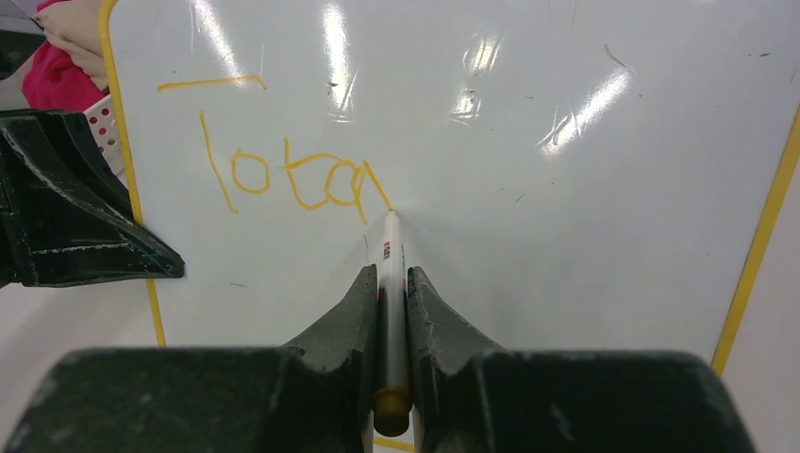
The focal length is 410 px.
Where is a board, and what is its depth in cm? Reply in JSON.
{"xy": [562, 129], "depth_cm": 19.3}
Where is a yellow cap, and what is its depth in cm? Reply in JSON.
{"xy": [390, 398], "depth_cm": 8.8}
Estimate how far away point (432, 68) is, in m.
0.20
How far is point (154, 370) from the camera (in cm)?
3.3
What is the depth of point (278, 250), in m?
0.25
